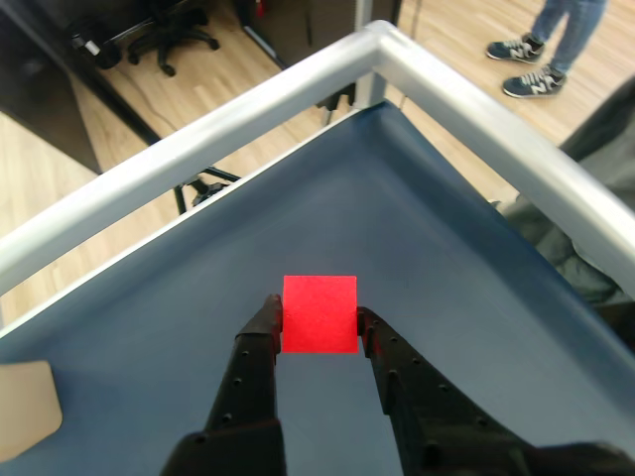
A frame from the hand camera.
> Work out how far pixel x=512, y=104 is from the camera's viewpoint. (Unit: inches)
around 40.0 inches
